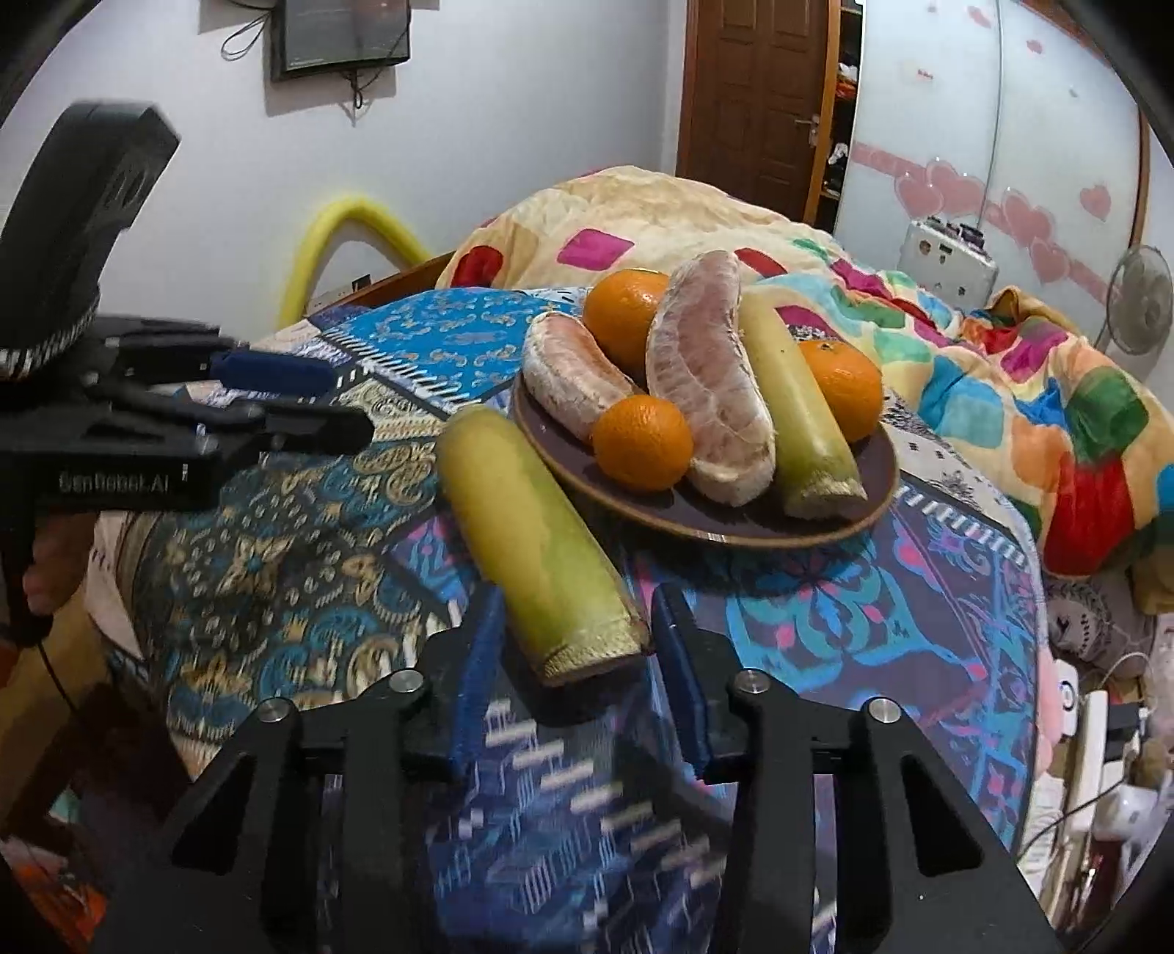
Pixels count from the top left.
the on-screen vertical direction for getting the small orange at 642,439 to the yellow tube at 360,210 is up
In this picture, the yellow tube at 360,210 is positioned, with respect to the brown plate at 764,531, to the left.
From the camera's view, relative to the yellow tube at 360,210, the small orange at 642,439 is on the right.
